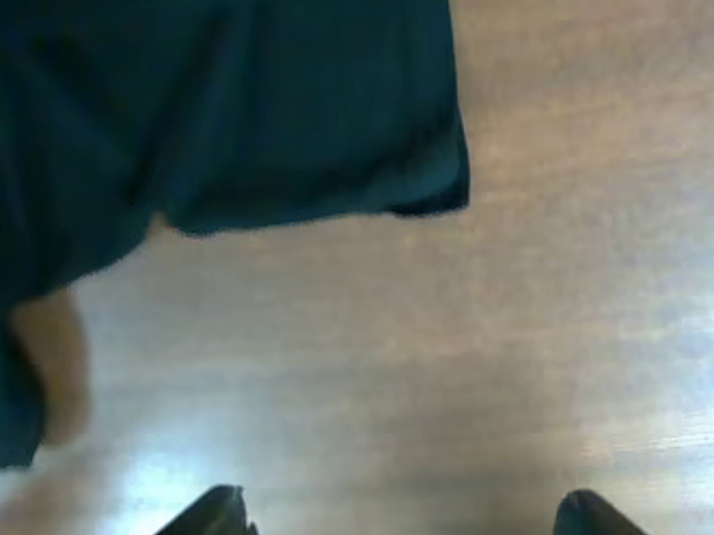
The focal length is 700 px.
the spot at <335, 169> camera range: 14 in
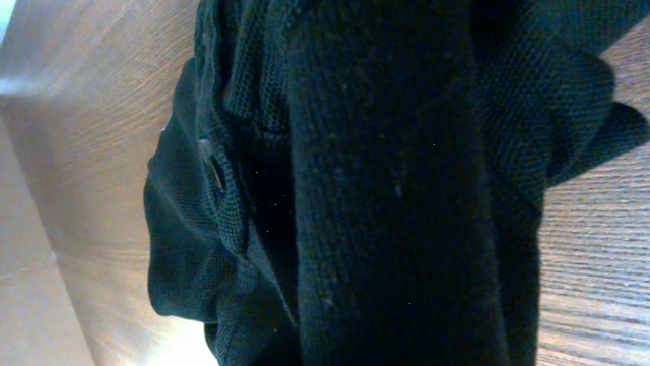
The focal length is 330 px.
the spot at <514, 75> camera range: 3 in
